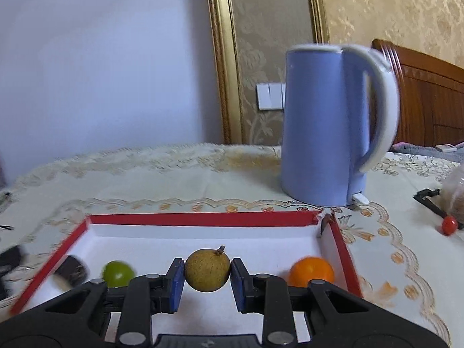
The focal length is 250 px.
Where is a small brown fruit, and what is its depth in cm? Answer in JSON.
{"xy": [206, 270], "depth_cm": 12.7}
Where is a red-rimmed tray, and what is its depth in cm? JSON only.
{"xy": [199, 217], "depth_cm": 30.6}
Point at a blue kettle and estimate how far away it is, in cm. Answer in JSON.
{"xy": [328, 124], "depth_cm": 29.8}
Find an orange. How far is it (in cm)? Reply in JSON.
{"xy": [310, 270], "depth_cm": 20.2}
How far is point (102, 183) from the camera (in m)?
0.52
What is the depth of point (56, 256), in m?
0.27
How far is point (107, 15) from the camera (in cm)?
74.1
